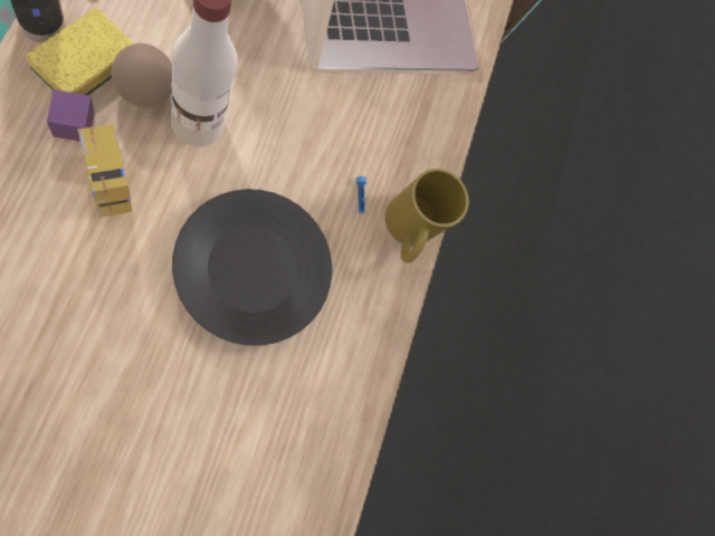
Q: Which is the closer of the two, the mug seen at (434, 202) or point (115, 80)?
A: Point (115, 80).
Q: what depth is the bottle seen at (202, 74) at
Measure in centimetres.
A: Approximately 53.6 cm.
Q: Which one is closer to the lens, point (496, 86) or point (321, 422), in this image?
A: Point (321, 422).
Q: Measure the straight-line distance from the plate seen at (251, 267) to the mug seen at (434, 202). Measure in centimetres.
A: Approximately 23.7 cm.
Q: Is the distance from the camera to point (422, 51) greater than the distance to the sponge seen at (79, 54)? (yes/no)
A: Yes.
